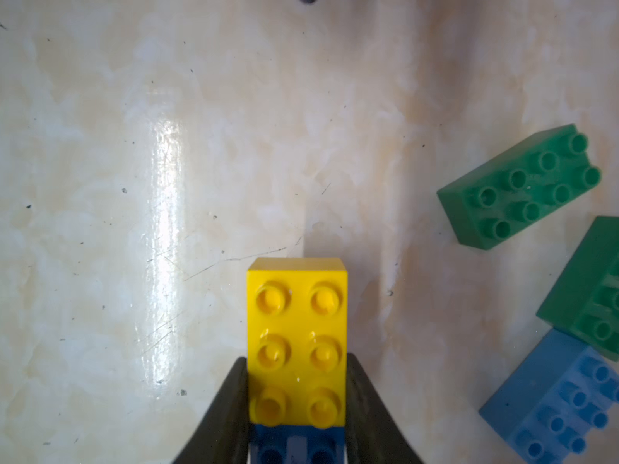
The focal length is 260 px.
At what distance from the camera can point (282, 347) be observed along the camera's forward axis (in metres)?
0.078

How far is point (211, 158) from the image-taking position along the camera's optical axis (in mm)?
131

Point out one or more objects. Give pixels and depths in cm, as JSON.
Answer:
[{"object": "yellow lego brick", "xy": [297, 322], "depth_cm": 8.0}, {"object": "dark blue brick", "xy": [297, 445], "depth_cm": 8.1}]

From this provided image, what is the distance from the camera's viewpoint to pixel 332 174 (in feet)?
0.454

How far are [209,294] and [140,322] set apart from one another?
0.126ft

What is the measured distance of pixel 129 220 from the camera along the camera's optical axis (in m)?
0.130

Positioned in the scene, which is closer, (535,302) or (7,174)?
(7,174)

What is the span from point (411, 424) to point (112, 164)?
0.693 ft

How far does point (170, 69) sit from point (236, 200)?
0.069m

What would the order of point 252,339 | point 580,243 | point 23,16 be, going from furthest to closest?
point 580,243 → point 23,16 → point 252,339

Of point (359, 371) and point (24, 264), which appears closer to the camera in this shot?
point (359, 371)

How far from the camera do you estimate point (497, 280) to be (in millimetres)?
154

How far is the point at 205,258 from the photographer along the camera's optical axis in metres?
0.135

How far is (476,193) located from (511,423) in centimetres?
11.5

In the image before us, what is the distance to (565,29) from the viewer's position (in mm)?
145

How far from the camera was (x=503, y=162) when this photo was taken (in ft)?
0.431

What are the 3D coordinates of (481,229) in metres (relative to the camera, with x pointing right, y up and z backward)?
(0.082, 0.001, -0.128)

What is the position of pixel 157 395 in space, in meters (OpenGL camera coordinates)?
(-0.083, -0.082, -0.139)
